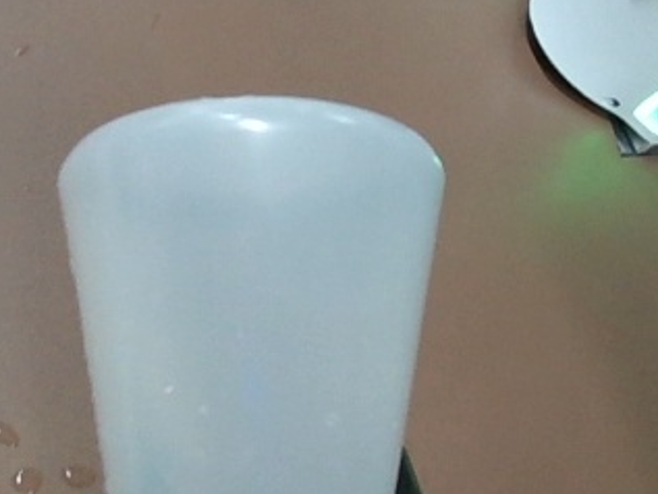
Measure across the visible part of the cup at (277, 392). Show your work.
Physical size ~ 5.2 cm
Edges: (94, 392), (407, 392)
Size in the image = 407 - 94 = 313 px
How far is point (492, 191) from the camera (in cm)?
52.5
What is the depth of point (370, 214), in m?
0.126
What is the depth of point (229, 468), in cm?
12.2
